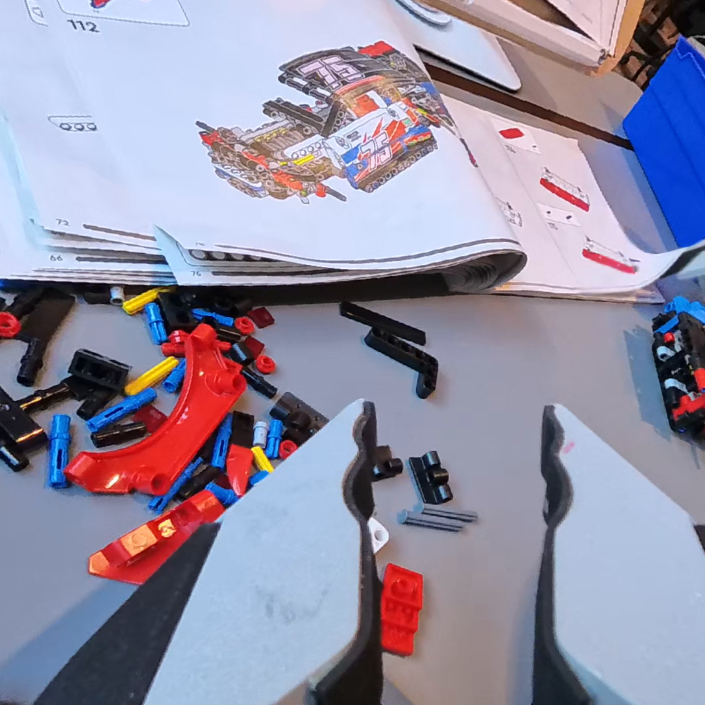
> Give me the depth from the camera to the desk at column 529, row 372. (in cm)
33.4 cm.
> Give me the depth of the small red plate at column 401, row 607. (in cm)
20.0 cm.
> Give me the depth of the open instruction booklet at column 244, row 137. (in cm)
30.1 cm.
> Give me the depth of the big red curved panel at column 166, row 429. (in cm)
20.9 cm.
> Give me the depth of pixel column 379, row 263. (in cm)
28.0 cm.
